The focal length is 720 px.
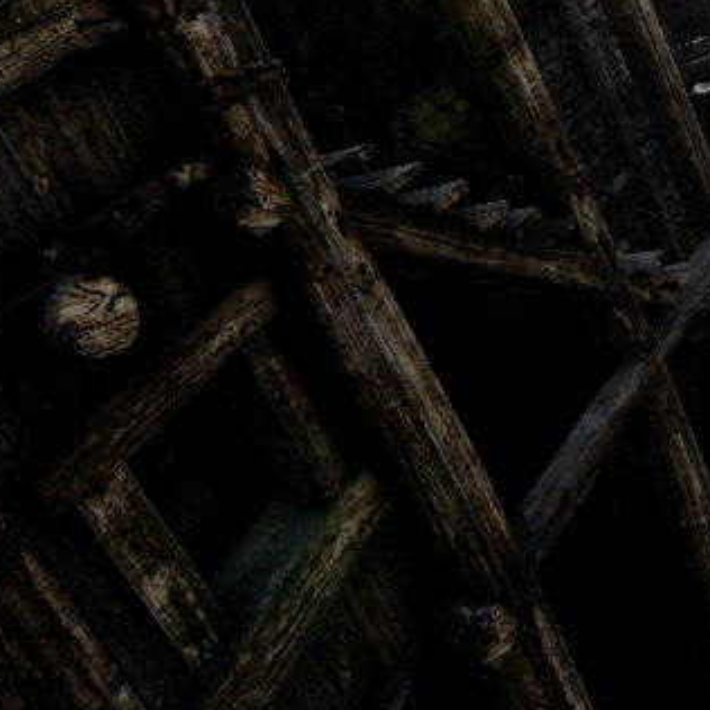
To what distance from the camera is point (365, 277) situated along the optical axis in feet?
12.6

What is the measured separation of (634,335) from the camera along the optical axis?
569cm

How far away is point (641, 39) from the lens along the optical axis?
6.21 meters

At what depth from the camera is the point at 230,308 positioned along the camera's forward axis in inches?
139

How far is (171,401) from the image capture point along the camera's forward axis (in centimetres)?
334

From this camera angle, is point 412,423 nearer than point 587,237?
Yes

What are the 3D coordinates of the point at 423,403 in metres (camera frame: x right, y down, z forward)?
(0.39, 0.24, 4.10)

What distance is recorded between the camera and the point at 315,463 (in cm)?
390

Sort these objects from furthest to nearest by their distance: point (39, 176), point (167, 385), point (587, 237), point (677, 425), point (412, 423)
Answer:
point (677, 425) → point (587, 237) → point (412, 423) → point (167, 385) → point (39, 176)

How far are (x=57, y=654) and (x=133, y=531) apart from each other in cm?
49

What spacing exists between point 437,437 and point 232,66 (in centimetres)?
227

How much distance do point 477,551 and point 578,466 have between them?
3.82 ft

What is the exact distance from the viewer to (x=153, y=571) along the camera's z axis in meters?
3.31

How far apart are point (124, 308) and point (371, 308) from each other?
1.41m

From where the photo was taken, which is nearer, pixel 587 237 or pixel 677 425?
pixel 587 237

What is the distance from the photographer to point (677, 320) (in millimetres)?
6141

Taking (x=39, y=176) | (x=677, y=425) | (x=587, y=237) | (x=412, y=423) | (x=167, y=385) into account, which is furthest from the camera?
(x=677, y=425)

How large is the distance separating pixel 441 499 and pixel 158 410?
67.9 inches

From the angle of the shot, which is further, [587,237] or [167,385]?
[587,237]

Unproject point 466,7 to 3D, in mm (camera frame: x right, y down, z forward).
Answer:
(778, -2428, 4650)

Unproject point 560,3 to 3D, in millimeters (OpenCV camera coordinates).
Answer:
(2821, -4797, 8996)

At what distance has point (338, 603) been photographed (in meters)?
4.05

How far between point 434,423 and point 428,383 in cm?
22
